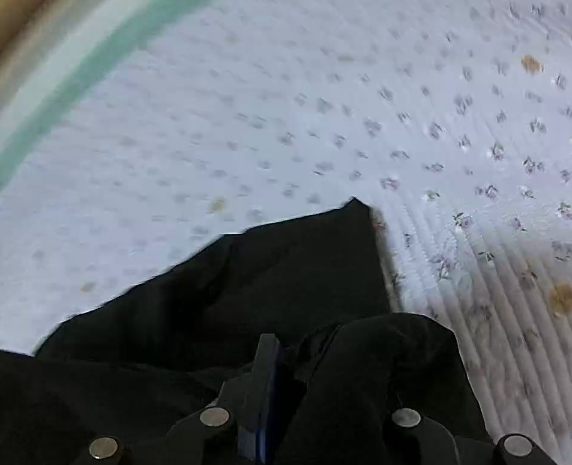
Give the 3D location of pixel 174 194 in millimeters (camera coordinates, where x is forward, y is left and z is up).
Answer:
(439, 137, 47)

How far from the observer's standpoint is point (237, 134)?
43.1cm

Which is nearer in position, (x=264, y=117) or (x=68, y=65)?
(x=264, y=117)

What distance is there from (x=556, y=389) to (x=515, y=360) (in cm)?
3.8

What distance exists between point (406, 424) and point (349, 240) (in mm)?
211

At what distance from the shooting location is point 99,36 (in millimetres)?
695

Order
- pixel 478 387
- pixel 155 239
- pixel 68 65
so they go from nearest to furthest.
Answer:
pixel 478 387 → pixel 155 239 → pixel 68 65

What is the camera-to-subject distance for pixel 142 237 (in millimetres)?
435

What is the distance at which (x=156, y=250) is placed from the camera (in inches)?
16.14

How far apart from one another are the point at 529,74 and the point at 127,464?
1.354 ft

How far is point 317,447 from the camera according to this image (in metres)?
0.076

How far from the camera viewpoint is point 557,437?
6.42 inches

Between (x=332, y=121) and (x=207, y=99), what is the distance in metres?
0.218

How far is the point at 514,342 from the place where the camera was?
0.675 feet

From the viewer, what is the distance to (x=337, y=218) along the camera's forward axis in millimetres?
298

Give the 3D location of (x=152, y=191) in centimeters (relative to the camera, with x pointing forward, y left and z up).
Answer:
(46.4, 17.5, 5.4)

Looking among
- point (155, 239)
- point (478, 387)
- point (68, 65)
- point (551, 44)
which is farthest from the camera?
point (68, 65)

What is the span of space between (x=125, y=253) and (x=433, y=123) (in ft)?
1.260

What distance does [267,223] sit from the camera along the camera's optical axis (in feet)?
1.151

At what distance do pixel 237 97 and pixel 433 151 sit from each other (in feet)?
0.908

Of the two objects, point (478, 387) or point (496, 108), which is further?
point (496, 108)

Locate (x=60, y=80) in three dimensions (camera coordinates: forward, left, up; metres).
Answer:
(0.746, 0.568, 0.386)

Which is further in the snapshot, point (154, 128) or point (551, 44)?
point (154, 128)
